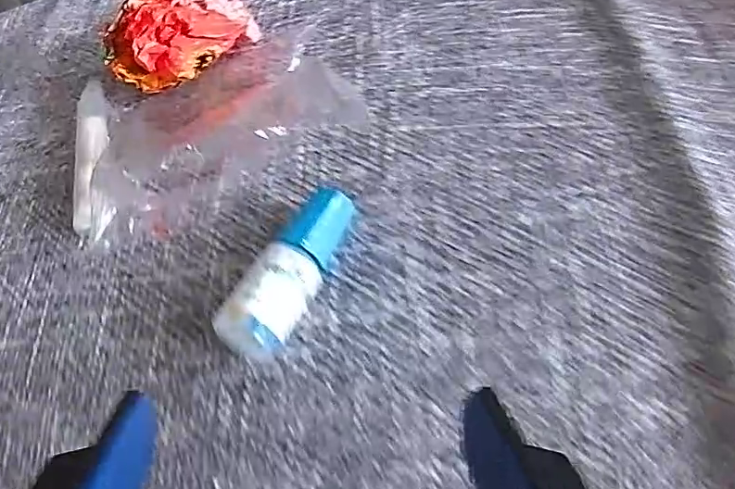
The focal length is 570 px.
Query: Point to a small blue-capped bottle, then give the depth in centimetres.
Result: 282,275, 15.9 cm
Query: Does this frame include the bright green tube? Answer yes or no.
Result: no
